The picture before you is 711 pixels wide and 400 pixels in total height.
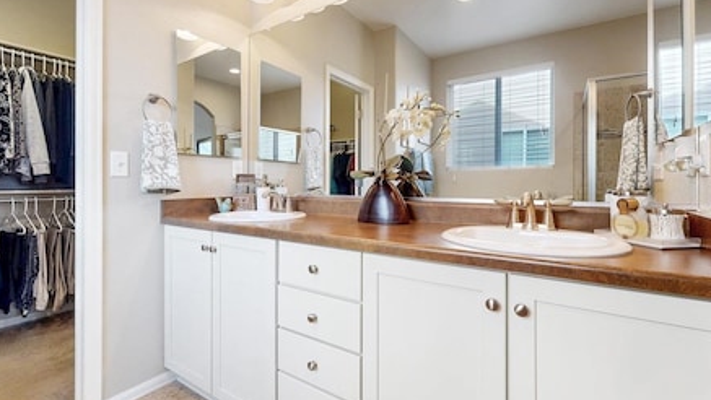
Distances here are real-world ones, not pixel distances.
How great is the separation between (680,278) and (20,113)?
126 inches

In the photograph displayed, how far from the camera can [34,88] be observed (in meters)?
2.26

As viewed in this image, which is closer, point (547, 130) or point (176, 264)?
point (547, 130)

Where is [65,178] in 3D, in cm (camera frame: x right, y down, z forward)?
(-210, -17, 254)

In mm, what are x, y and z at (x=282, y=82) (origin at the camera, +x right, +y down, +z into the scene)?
(-460, -736, 2173)

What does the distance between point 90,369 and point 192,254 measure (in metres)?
0.63

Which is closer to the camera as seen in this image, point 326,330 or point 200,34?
point 326,330

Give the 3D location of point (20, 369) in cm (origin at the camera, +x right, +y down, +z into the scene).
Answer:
(-184, 92, 197)

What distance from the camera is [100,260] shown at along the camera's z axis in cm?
157

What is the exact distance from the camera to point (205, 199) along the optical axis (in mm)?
2010

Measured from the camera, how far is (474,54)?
4.88 feet

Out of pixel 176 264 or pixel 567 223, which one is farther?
pixel 176 264

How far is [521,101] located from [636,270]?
2.85 ft

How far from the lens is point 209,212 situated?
79.6 inches

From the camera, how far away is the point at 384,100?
1.74 m

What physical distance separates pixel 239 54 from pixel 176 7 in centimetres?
42

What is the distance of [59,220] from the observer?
2.61 meters

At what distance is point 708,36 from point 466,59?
762mm

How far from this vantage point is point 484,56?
1472 millimetres

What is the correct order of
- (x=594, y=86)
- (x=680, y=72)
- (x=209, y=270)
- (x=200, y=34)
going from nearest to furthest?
1. (x=680, y=72)
2. (x=594, y=86)
3. (x=209, y=270)
4. (x=200, y=34)

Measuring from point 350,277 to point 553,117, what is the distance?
38.2 inches

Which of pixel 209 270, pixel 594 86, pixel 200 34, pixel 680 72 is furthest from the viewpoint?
pixel 200 34

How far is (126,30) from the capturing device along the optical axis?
1629 mm
